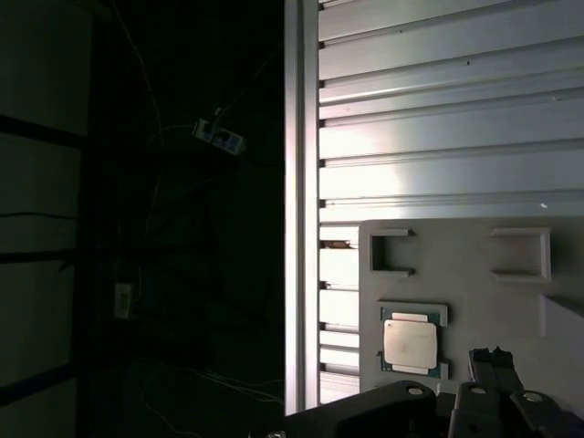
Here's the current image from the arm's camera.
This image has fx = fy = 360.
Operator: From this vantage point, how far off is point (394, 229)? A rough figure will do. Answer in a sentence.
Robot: The camera sees point (394, 229) at a depth of 268 millimeters.
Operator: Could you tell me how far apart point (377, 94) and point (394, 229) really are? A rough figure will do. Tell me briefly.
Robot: Straight-line distance, point (377, 94) to point (394, 229): 123 millimeters.
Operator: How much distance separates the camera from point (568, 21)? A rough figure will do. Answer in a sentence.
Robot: The camera sees point (568, 21) at a depth of 266 millimeters.
